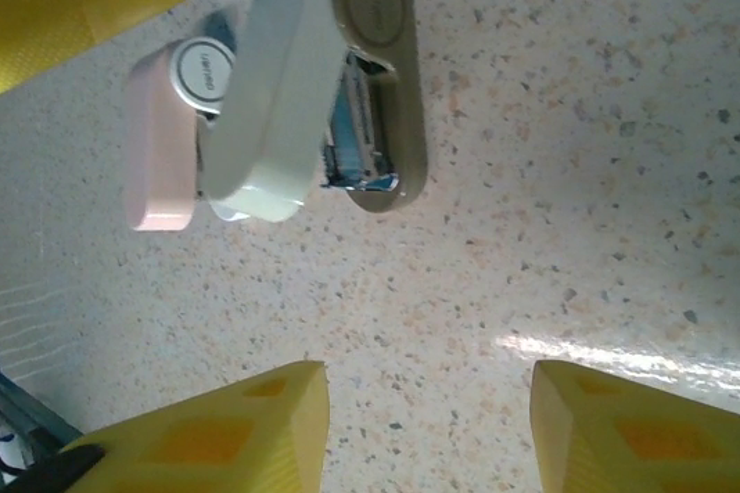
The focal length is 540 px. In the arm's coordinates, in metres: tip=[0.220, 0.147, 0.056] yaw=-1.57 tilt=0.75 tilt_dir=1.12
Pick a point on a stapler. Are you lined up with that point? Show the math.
Stapler: at (286, 85)
Spot straight below the gripper: (556, 306)
Offset right in the image ≈ -0.041 m
Offset up in the image ≈ 0.052 m
Image right, in the arm's axes = (cos(yaw), sin(yaw)) = (cos(-1.57), sin(-1.57)) = (0.001, -1.000)
Image up, in the arm's axes = (-sin(yaw), cos(yaw)) = (1.000, 0.001)
Move = offset right × image right + offset up × image up = -0.041 × (0.001, -1.000) + 0.052 × (1.000, 0.001) = (0.052, 0.041) m
New position = tip + move = (0.220, 0.147) + (0.052, 0.041) = (0.272, 0.188) m
Distance to move = √(0.052² + 0.041²) = 0.066 m
Lined up (within 0.02 m)? 0.066 ≥ 0.02, so no
